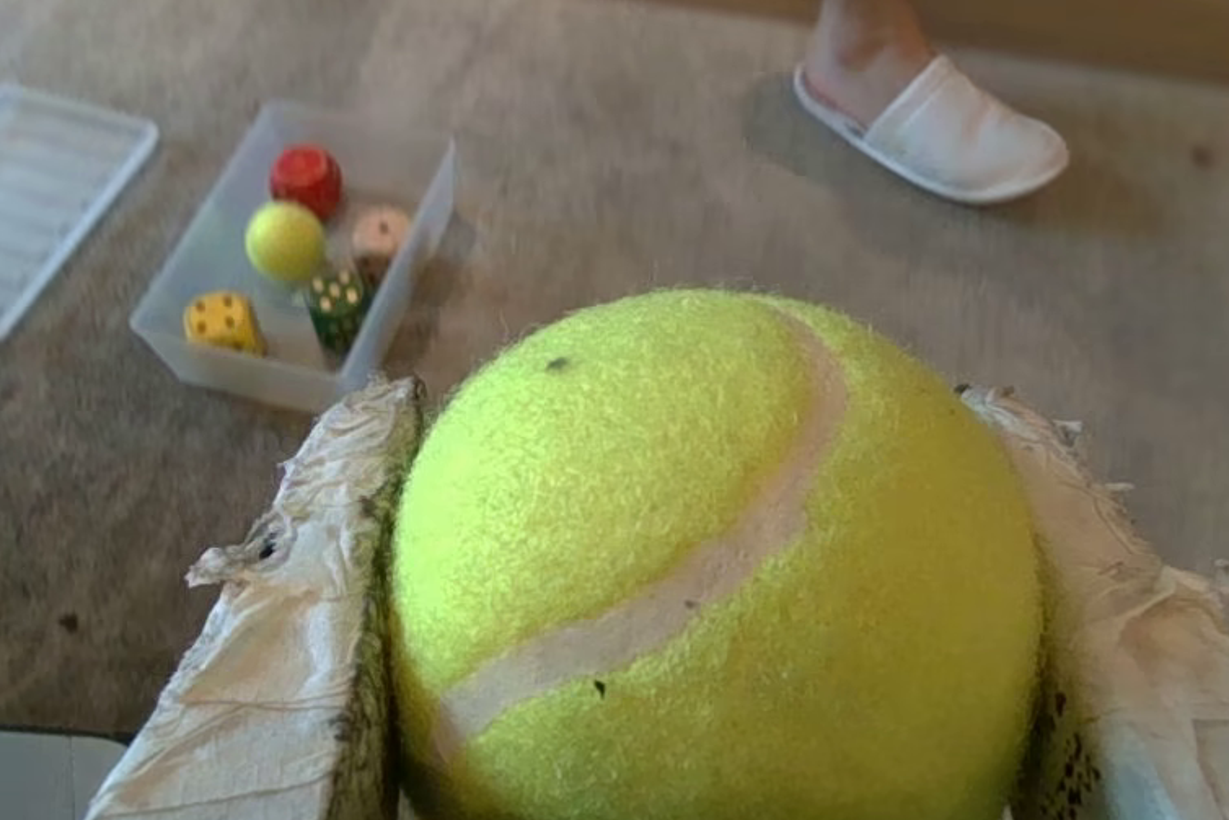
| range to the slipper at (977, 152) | 37.6in |
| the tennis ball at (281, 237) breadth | 2.7in |
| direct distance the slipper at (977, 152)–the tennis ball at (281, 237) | 24.6in |
